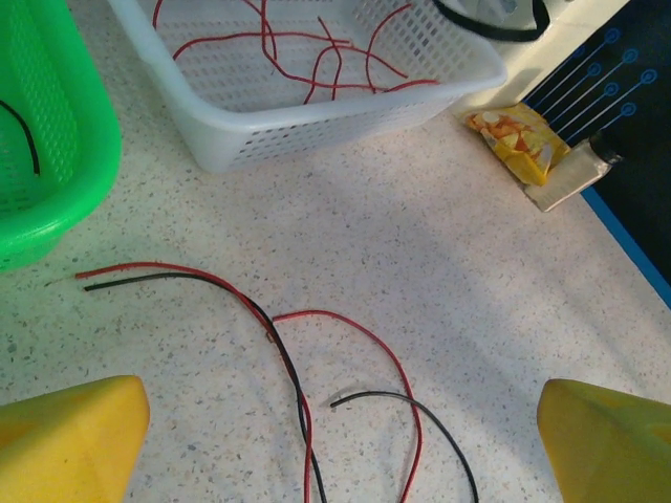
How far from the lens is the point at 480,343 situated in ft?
1.220

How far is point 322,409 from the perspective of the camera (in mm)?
287

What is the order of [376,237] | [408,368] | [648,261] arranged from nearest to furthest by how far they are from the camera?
[408,368] < [376,237] < [648,261]

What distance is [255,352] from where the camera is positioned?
0.940 feet

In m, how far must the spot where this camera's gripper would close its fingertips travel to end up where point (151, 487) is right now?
0.198

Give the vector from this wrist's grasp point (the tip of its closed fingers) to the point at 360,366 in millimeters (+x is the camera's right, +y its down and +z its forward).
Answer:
(18, 54, 221)

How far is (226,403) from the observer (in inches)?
10.39

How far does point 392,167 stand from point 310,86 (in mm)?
121

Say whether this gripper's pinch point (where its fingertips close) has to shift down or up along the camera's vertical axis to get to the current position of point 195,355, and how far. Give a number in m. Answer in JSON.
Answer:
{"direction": "down", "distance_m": 0.035}

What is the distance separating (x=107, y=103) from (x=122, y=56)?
0.179 metres

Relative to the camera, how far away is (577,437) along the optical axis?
7.9cm

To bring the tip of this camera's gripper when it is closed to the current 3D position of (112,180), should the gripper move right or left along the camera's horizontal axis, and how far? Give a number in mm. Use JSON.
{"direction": "left", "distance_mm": 114}

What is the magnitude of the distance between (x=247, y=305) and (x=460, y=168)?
0.313m

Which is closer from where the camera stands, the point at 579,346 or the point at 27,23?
the point at 27,23

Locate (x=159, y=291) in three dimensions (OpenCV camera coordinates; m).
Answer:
(-0.121, 0.028, 0.280)

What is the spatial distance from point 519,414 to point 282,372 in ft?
0.706

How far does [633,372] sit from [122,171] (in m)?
0.539

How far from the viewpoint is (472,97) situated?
0.499m

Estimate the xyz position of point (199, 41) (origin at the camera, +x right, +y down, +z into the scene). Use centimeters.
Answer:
(-13.0, -20.1, 38.8)

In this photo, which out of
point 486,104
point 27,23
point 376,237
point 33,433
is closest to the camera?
point 33,433

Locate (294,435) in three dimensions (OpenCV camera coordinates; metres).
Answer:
(-0.028, 0.123, 0.271)

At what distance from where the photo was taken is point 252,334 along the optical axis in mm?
292

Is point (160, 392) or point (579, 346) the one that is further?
point (579, 346)

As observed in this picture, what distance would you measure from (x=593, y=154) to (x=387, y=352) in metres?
0.322

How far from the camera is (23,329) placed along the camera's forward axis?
0.238 metres

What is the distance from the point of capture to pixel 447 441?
1.027 feet

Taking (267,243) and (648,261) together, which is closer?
(267,243)
